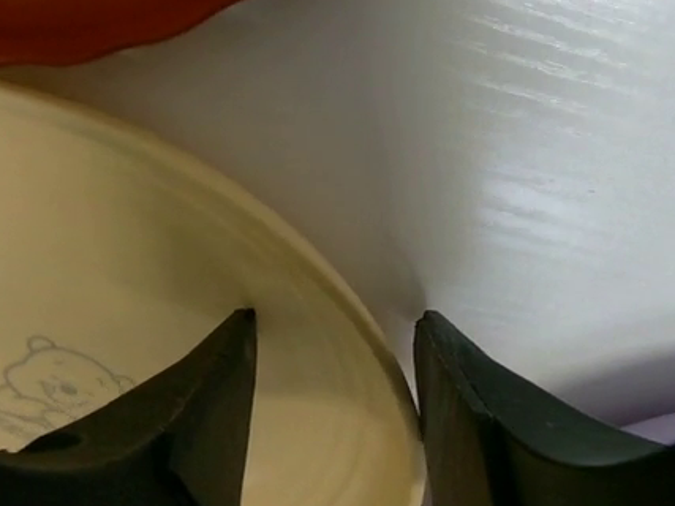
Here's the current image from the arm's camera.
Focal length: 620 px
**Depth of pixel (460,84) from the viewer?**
11.8 centimetres.

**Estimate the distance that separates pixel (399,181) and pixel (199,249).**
4.5 centimetres.

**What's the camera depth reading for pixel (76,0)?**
10.3 centimetres.

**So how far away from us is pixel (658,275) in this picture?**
14.1 centimetres.

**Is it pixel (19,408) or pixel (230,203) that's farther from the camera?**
Pixel (19,408).

